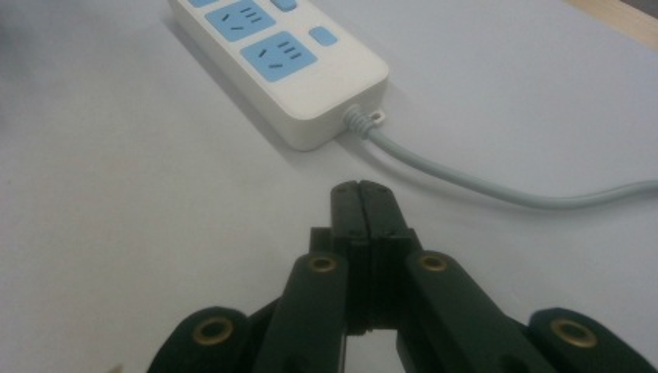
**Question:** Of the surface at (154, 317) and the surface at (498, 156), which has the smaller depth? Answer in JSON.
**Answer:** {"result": "surface at (154, 317)"}

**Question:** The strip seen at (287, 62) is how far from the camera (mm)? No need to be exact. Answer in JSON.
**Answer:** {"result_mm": 193}

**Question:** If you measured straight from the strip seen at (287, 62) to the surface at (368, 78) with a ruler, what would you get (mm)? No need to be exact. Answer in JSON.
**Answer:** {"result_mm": 47}

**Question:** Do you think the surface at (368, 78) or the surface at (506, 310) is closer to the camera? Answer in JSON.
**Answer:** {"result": "surface at (506, 310)"}

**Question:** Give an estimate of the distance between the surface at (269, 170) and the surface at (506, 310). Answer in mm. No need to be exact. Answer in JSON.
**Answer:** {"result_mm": 141}

